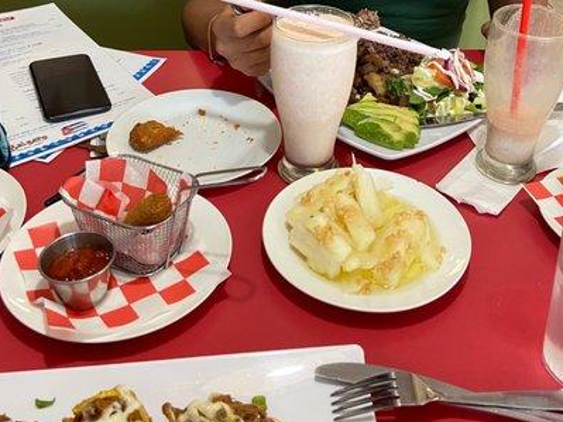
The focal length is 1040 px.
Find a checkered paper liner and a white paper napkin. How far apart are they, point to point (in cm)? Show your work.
Checkered paper liner: at (119, 292), depth ≈ 81.3 cm
White paper napkin: at (548, 155), depth ≈ 99.2 cm
Gap across the image ≈ 39.8 cm
Depth gap = 99.2 - 81.3 = 17.9 cm
Distance = √(gap across the image² + depth gap²) = √(39.8² + 17.9²) = 43.6 cm
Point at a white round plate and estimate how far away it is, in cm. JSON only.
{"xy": [199, 239], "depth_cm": 86.1}
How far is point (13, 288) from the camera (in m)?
0.80
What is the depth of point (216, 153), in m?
0.98
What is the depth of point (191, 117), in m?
1.03
